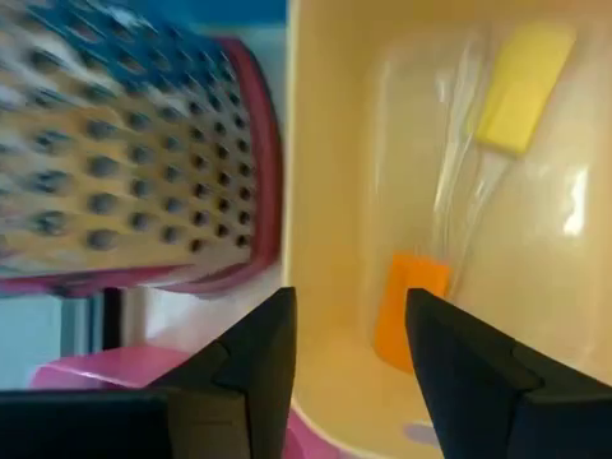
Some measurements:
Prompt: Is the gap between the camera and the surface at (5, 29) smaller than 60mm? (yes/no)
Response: No

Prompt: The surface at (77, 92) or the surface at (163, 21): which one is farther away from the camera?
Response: The surface at (163, 21)

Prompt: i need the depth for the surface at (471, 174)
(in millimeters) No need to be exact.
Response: ~208mm

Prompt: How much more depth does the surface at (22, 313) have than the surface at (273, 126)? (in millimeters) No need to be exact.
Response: ~105mm

